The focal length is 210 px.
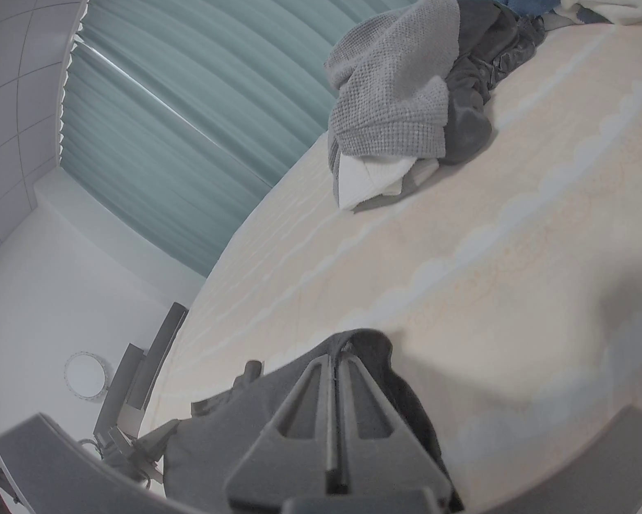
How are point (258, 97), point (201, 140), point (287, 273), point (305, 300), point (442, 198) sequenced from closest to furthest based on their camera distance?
point (442, 198) < point (305, 300) < point (287, 273) < point (258, 97) < point (201, 140)

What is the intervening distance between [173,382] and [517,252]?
0.748 meters

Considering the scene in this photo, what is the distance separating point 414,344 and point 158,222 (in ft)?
8.444

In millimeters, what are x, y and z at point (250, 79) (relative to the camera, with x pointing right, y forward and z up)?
(-455, 1046, 1099)

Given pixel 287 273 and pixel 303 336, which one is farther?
pixel 287 273

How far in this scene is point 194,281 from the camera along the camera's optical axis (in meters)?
2.352

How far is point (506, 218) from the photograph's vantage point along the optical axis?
0.083m

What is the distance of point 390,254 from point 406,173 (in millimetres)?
57

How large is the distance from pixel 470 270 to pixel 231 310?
38.2cm

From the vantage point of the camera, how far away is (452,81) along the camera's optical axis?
11.5 cm

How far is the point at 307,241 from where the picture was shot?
0.272 meters

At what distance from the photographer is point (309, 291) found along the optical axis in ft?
0.643

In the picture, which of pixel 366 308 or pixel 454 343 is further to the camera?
pixel 366 308

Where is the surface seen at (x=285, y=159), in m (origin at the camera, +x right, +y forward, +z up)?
(-0.260, 1.420, 0.691)

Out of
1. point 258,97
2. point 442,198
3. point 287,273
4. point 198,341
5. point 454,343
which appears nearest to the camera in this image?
point 454,343

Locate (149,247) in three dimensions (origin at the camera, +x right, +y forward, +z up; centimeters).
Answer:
(-201.3, 210.5, 8.6)

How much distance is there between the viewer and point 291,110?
1.178 metres

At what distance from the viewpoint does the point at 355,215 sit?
0.691ft

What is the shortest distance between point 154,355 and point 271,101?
8.044 ft

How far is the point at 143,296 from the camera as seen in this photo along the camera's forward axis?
6.752 ft

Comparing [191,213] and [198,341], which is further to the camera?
[191,213]

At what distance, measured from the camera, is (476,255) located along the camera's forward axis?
3.50 inches

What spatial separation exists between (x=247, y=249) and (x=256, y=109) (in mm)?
1123
